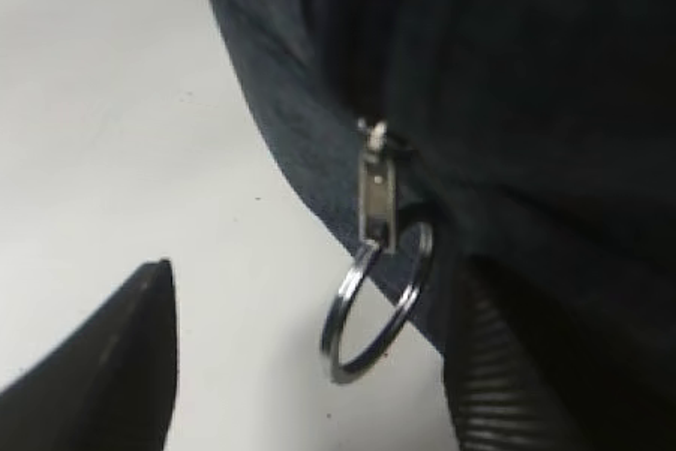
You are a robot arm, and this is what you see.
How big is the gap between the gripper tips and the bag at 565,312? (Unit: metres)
0.042
